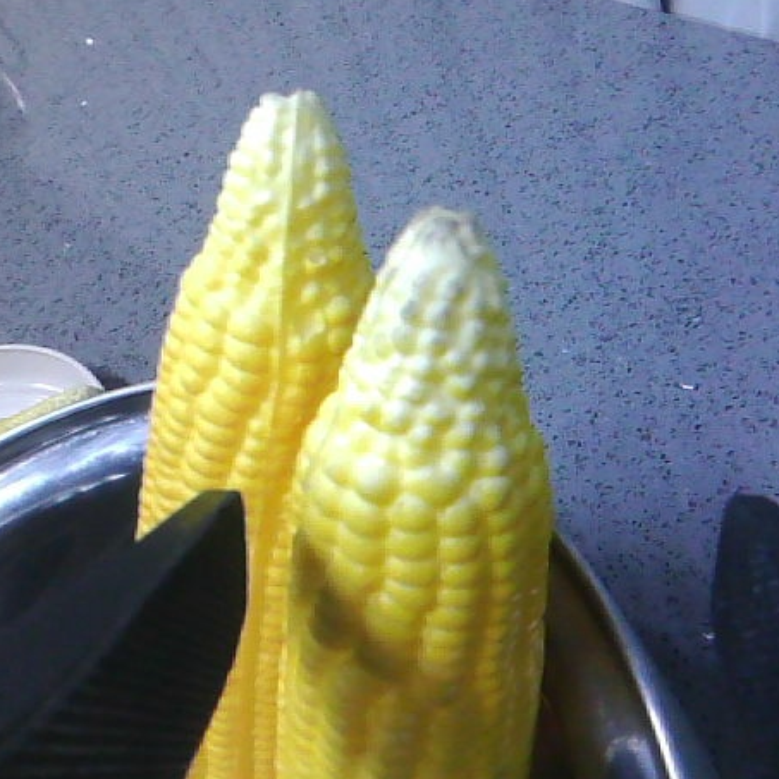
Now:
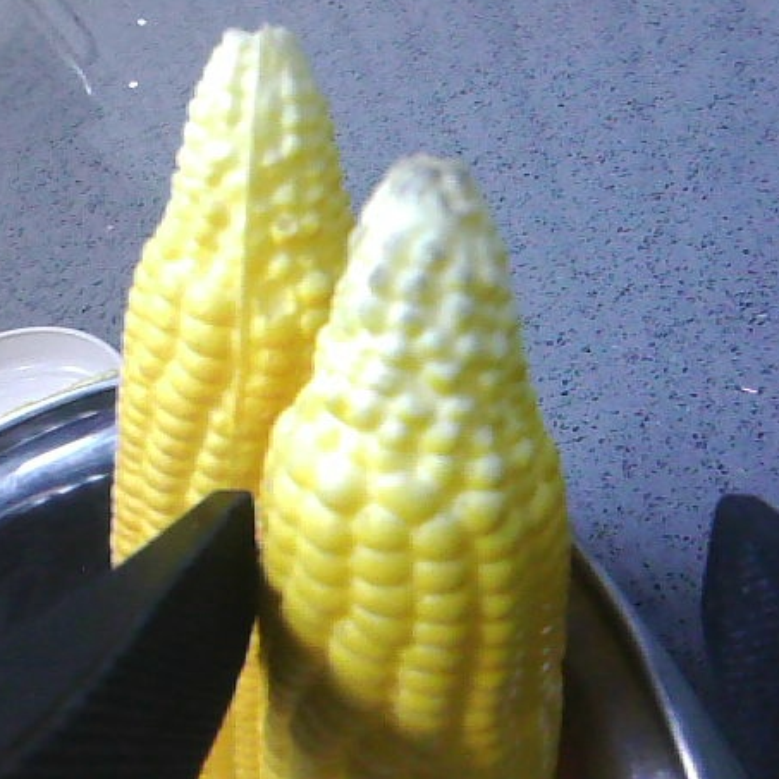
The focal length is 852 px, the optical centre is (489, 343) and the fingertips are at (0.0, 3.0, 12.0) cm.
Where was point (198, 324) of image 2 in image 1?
[240, 344]
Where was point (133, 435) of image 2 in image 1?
[171, 444]
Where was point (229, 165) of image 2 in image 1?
[269, 209]
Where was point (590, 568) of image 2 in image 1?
[563, 544]
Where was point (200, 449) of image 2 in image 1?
[238, 452]
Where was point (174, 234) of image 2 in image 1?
[216, 267]
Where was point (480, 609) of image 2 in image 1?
[490, 574]
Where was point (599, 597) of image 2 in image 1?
[571, 568]
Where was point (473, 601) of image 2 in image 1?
[485, 567]
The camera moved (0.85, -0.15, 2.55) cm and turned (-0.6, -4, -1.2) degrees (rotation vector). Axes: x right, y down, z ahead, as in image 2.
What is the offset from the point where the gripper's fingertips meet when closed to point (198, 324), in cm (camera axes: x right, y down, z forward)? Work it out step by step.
Match in image 1: (240, 344)
Lens distortion: small
Corrected for the turn = (240, 344) rotated by (0.6, 4, 1.2) degrees = (303, 331)
Disparity in x = 303 - 198 = 105 px
Pixels from centre = 303 - 489 = -186 px
Depth = (focal length * move right - pixels from centre * move ahead) / disparity = (852 * 0.85 - (-186) * 2.55) / 105 = (724.2 - (-474.3)) / 105 = 1198.5 / 105 = 11.4 cm
Right of the camera = (x - centre x) * depth / focal length = (198 - 489) * 11.4 / 852 = -3.9 cm
Down from the camera = (y - centre y) * depth / focal length = (324 - 343) * 11.4 / 852 = -0.3 cm
Offset = (right, down, depth) - fingertips = (-3.9, -0.3, 11.4) - (0.0, 3.0, 12.0) = (-3.9, -3.3, -0.6) cm
If I closed now, would that point be between the fingertips? no
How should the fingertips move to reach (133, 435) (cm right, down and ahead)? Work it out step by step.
Match in image 1: (171, 444)
Lens distortion: small
Corrected for the turn = (171, 444) rotated by (0.6, 4, 1.2) degrees = (236, 427)
Disparity in x = 236 - 133 = 103 px
Pixels from centre = 236 - 489 = -253 px
Depth = (focal length * move right - pixels from centre * move ahead) / disparity = (852 * 0.85 - (-253) * 2.55) / 103 = (724.2 - (-645.15)) / 103 = 1369.35 / 103 = 13.3 cm
Right of the camera = (x - centre x) * depth / focal length = (133 - 489) * 13.3 / 852 = -5.6 cm
Down from the camera = (y - centre y) * depth / focal length = (435 - 343) * 13.3 / 852 = 1.4 cm
Offset = (right, down, depth) - fingertips = (-5.6, 1.4, 13.3) - (0.0, 3.0, 12.0) = (-5.6, -1.6, 1.3) cm
If I closed now, would that point be between the fingertips? no
